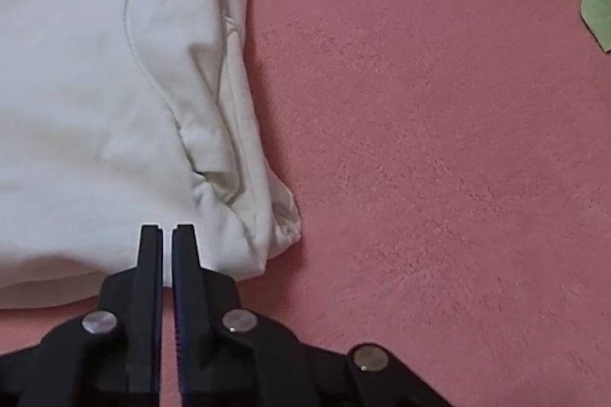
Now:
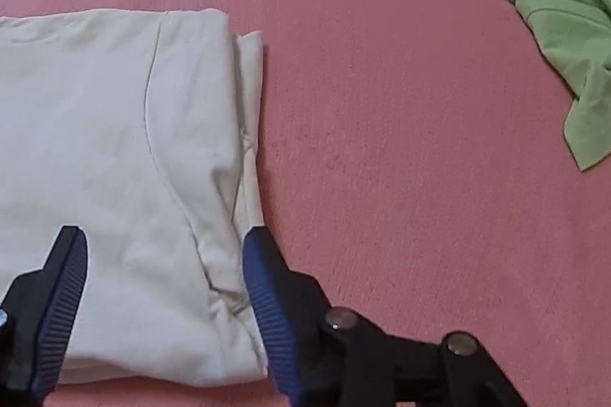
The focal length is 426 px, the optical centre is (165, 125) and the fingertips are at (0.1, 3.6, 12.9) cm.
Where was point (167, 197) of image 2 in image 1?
[145, 85]
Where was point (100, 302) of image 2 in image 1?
[73, 203]
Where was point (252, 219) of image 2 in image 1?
[238, 99]
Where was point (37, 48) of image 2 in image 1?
out of view
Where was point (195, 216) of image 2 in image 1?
[175, 98]
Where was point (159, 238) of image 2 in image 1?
[138, 129]
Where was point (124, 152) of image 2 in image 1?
[104, 54]
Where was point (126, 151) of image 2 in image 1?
[106, 53]
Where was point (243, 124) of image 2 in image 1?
[227, 11]
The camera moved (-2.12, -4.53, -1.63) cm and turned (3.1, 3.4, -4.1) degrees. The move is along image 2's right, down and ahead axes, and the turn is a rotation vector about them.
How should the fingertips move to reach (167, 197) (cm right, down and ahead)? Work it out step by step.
Same point in image 1: (145, 85)
Lens distortion: small
Without the rotation = (145, 85) rotated by (-3.1, -3.4, 4.1) degrees = (122, 106)
Disparity in y = 106 - 197 = -91 px
Pixels from centre = 106 - 125 = -19 px
Depth = (focal length × move down - pixels from centre × move ahead) / disparity = (426 × (-4.53) - (-19) × (-1.63)) / (-91) = (-1929.78 - 30.97) / (-91) = -1960.75 / (-91) = 21.5 cm
Right of the camera = (x - centre x) × depth / focal length = (167 - 165) × 21.5 / 426 = 0.1 cm
Down from the camera = (y - centre y) × depth / focal length = (197 - 125) × 21.5 / 426 = 3.6 cm
Offset = (right, down, depth) - fingertips = (0.1, 3.6, 21.5) - (0.1, 3.6, 12.9) = (0.0, 0.0, 8.6) cm
Between the fingers? no
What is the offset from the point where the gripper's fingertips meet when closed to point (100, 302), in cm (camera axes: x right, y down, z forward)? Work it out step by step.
Same point in image 1: (73, 203)
Lens distortion: too large to triangulate
Estimated depth ≈ 19.8 cm
Right of the camera ≈ -3.2 cm
Down from the camera ≈ 8.8 cm
Offset = (right, down, depth) - fingertips = (-3.2, 8.8, 19.8) - (0.1, 3.6, 12.9) = (-3.3, 5.2, 6.9) cm
Between the fingers? no
